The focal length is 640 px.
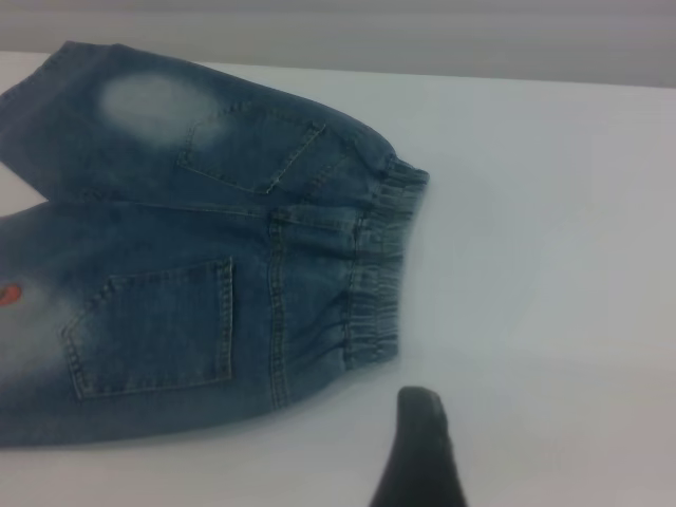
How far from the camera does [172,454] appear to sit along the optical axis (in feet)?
1.42

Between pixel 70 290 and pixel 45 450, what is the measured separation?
134 mm

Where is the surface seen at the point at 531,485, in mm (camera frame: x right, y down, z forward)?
(126, 143, 409)

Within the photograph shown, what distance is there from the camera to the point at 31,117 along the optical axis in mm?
654

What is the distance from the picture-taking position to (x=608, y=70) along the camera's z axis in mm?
688

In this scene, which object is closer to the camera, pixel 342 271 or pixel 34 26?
pixel 342 271

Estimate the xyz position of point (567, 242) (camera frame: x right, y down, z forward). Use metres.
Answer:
(0.192, -0.013, 0.528)

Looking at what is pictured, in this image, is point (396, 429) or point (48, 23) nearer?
point (396, 429)

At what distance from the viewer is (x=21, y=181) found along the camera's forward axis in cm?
60.8

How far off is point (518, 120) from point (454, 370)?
280mm

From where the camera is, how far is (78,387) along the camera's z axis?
471 millimetres

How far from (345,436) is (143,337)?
0.17 meters

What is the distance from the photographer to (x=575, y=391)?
0.45m

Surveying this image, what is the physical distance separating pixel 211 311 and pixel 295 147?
7.58 inches

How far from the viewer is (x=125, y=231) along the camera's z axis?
55.6 centimetres

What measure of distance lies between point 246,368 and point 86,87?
1.260 feet

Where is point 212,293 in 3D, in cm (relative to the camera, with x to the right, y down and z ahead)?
(-9.6, 2.8, 51.3)

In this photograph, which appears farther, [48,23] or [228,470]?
[48,23]

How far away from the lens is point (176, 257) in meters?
0.54

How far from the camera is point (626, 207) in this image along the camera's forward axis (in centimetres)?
54.7

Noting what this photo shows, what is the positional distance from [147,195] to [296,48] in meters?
0.27
